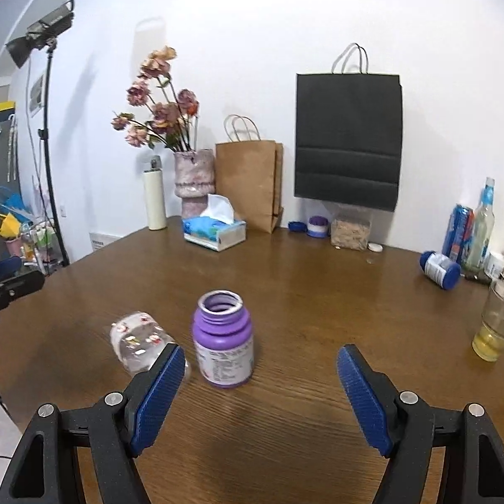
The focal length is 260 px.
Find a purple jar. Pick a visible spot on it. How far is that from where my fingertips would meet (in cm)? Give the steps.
Where the fingertips would meet: at (263, 348), depth: about 12.9 cm
Purple jar: at (222, 330), depth: about 23.2 cm
Ahead = object depth - fingertip depth = 23.2 - 12.9 = 10.3 cm
Right of the fingertips: about -3.7 cm
Down from the fingertips: about 1.2 cm
Distance = sqrt(ahead^2 + right^2 + down^2) = sqrt(10.3^2 + (-3.7)^2 + 1.2^2) = 11.0 cm
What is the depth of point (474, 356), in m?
0.280
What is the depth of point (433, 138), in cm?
48.1
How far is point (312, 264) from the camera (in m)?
0.546
